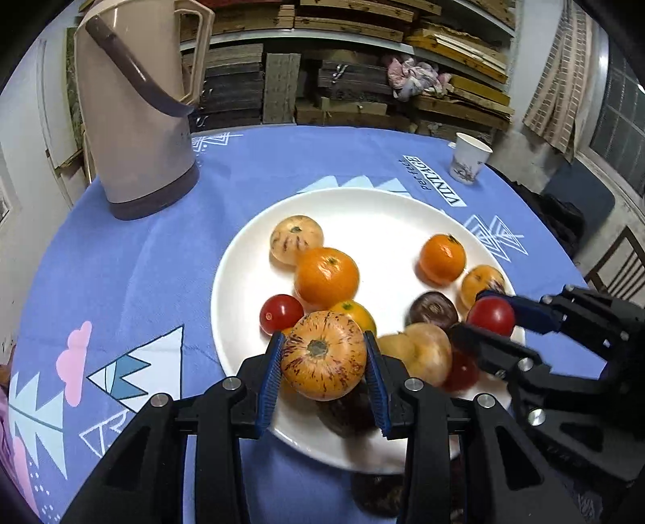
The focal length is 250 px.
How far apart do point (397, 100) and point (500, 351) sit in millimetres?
1389

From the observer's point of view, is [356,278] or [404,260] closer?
[356,278]

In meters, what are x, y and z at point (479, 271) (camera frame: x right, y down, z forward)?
(0.136, -0.003, 0.186)

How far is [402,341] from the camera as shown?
13.6 cm

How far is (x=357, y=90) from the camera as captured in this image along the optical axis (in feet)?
3.229

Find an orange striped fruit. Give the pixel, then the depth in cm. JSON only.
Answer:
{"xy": [323, 354], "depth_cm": 9.7}

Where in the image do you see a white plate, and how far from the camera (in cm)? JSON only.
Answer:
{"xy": [382, 213], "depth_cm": 26.0}

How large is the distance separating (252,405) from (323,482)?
0.342ft

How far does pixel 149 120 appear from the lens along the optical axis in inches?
7.46

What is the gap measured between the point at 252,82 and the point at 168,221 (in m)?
1.072

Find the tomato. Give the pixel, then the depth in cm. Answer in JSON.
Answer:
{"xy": [492, 315], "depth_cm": 11.1}

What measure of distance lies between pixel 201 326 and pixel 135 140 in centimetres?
23.3

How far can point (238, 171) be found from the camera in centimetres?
33.5

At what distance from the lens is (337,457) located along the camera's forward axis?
103mm

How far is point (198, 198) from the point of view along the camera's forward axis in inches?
11.41

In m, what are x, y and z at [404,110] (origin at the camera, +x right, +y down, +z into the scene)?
(0.447, -0.909, 1.098)

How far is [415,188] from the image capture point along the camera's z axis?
34.7cm

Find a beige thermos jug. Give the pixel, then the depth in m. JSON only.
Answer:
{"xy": [138, 121], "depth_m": 0.179}

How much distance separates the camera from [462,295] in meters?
0.194

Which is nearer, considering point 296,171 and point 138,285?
point 138,285

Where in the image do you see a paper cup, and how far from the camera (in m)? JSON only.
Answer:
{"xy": [467, 159], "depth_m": 0.356}

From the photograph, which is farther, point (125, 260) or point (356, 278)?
point (125, 260)
